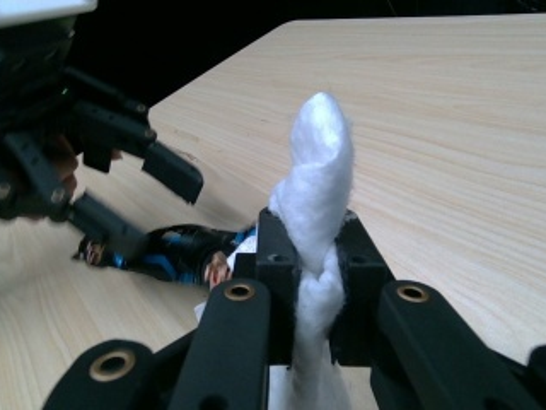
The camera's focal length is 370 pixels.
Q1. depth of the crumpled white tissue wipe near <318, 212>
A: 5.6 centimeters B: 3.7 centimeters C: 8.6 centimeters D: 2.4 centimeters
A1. C

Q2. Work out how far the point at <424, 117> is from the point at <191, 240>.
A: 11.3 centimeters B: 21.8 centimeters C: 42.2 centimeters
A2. B

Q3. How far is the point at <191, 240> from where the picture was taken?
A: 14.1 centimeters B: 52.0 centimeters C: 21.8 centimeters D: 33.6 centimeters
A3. C

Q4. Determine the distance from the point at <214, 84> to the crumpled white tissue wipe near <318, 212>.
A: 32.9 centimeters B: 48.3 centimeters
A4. B

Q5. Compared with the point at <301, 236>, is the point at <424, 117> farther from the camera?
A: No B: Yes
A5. B

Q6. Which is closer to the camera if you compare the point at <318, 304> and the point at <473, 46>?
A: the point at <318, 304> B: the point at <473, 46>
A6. A

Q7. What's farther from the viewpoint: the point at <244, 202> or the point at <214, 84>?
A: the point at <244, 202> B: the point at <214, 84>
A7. B

